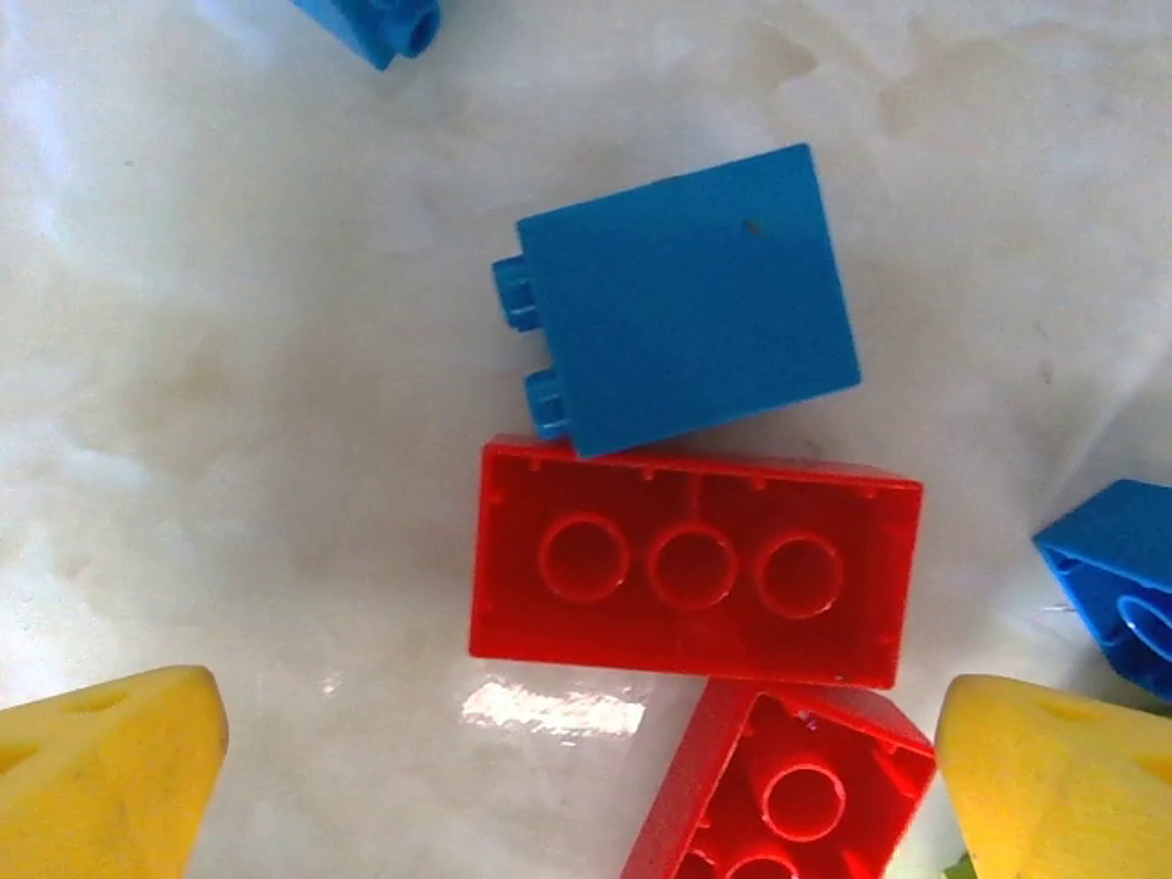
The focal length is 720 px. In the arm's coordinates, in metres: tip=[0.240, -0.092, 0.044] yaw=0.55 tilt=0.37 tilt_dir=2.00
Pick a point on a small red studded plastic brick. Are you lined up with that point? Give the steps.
Small red studded plastic brick: pixel (636, 559)
Spot straight below the gripper: (575, 667)
Gap right in the image ≈ 0.010 m
Gap up in the image ≈ 0.016 m
Image right, in the arm's axes = (cos(yaw), sin(yaw)) = (cos(0.55), sin(0.55)) = (0.853, 0.523)
Image up, in the arm's axes = (-sin(yaw), cos(yaw)) = (-0.523, 0.853)
Move = gap right × image right + gap up × image up = 0.010 × (0.853, 0.523) + 0.016 × (-0.523, 0.853) = (0.000, 0.019) m
Target = tip + move = (0.240, -0.092) + (0.000, 0.019) = (0.240, -0.073) m
Length of the move = √(0.000² + 0.019²) = 0.019 m
Lined up (within 0.02 m)? 0.019 < 0.02, so yes
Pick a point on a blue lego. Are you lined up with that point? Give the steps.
Blue lego: pixel (682, 293)
Spot straight below the gripper: (575, 667)
Gap right in the image ≈ 0.013 m
Gap up in the image ≈ 0.054 m
Image right, in the arm's axes = (cos(yaw), sin(yaw)) = (cos(0.55), sin(0.55)) = (0.853, 0.523)
Image up, in the arm's axes = (-sin(yaw), cos(yaw)) = (-0.523, 0.853)
Move = gap right × image right + gap up × image up = 0.013 × (0.853, 0.523) + 0.054 × (-0.523, 0.853) = (-0.017, 0.053) m
Target = tip + move = (0.240, -0.092) + (-0.017, 0.053) = (0.223, -0.039) m
Length of the move = √((-0.017)² + 0.053²) = 0.056 m
Lined up (within 0.02 m)? 0.056 ≥ 0.02, so no
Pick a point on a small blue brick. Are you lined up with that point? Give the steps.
Small blue brick: pixel (368, 32)
Spot straight below the gripper: (575, 667)
Gap right in the image ≈ -0.030 m
Gap up in the image ≈ 0.095 m
Image right, in the arm's axes = (cos(yaw), sin(yaw)) = (cos(0.55), sin(0.55)) = (0.853, 0.523)
Image up, in the arm's axes = (-sin(yaw), cos(yaw)) = (-0.523, 0.853)
Move = gap right × image right + gap up × image up = -0.030 × (0.853, 0.523) + 0.095 × (-0.523, 0.853) = (-0.075, 0.065) m
Target = tip + move = (0.240, -0.092) + (-0.075, 0.065) = (0.165, -0.027) m
Length of the move = √((-0.075)² + 0.065²) = 0.099 m
Lined up (within 0.02 m)? 0.099 ≥ 0.02, so no
